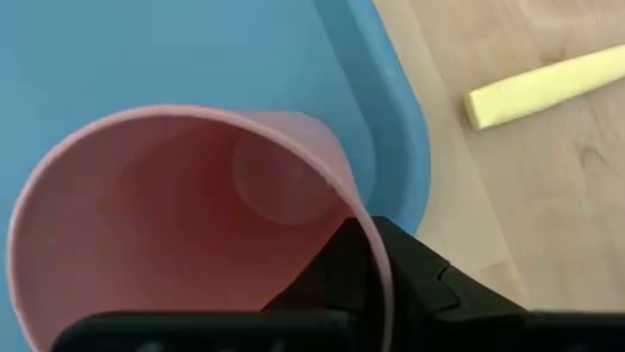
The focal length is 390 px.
the point at [402, 24] camera distance = 18 cm
the point at [197, 41] depth from viewpoint = 18 cm
the point at [384, 99] camera distance = 18 cm
